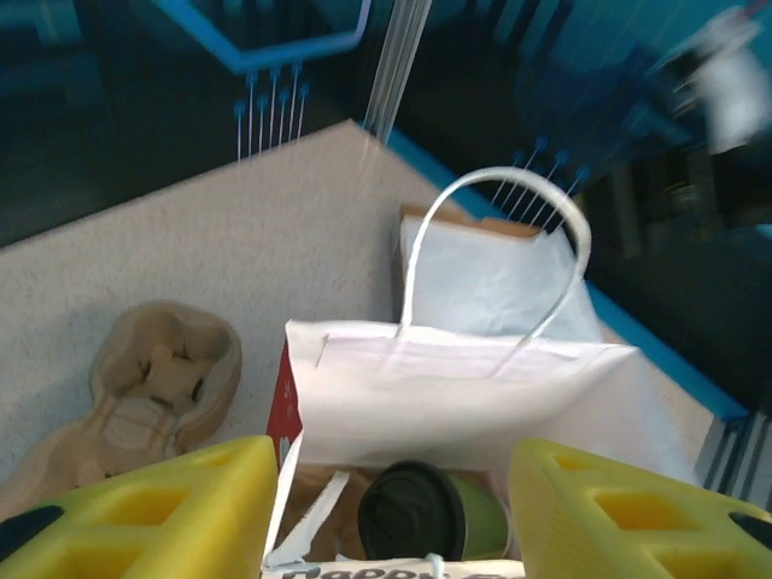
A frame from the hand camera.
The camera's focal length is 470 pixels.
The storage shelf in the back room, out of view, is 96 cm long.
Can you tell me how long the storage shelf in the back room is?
96 cm.
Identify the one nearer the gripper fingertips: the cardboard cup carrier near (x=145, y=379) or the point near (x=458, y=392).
point near (x=458, y=392)
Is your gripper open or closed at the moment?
It's open.
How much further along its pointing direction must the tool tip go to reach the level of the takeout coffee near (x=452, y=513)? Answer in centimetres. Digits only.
14.9
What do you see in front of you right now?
My yellow gripper fingers are over an open white paper bag holding a green cup with a dark lid, on a light speckled surface with a molded cardboard cup carrier beside it and dark glass behind.
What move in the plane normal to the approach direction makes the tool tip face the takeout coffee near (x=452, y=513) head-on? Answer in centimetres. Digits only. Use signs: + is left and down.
[-4.2, 21.0]
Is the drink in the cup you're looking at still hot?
I can't tell its temperature from a photo.
